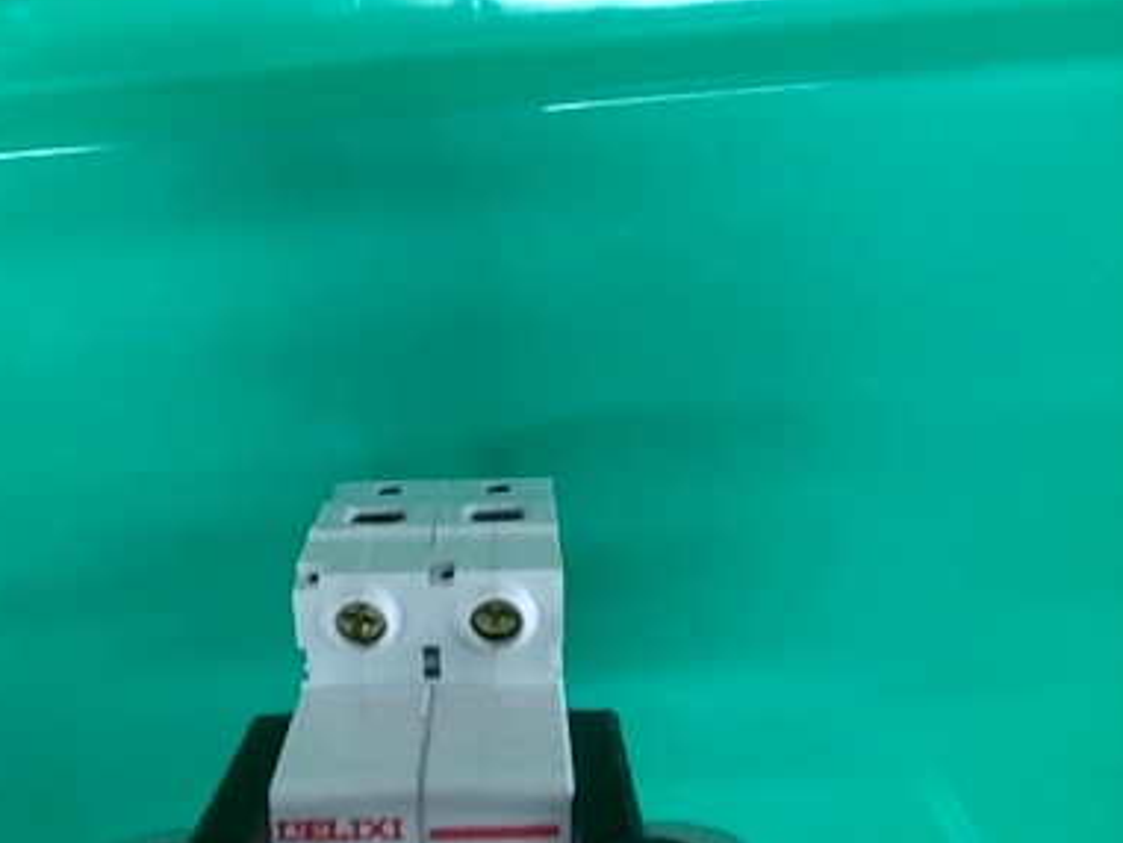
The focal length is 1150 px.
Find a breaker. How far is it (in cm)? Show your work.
Location: (425, 767)
Edges: (276, 776), (571, 767)
Size in pixels = √((571 − 276)² + (776 − 767)²) = 295 px
Physical size ≈ 3.5 cm
Distance = focal length × physical size ÷ size in pixels = 1150 × 3.5 ÷ 295 = 13.6 cm
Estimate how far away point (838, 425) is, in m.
0.212
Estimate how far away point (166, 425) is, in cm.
21.3
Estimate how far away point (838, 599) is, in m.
0.221
